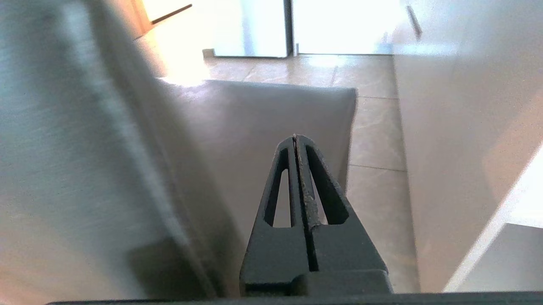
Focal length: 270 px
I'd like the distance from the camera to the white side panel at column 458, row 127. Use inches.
19.3 inches
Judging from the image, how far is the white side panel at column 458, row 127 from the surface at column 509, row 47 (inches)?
6.9 inches
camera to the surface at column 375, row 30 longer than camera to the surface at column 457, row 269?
yes
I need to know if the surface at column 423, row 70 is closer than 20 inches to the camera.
no
